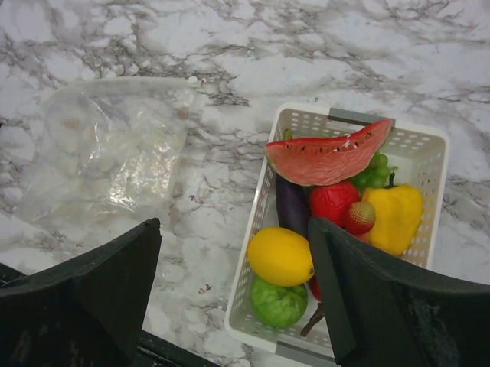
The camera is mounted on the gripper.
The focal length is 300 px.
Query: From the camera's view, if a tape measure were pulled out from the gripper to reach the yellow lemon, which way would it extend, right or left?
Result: Right
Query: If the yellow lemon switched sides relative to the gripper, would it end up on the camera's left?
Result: Yes
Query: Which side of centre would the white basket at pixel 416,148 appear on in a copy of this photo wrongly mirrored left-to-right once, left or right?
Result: Left
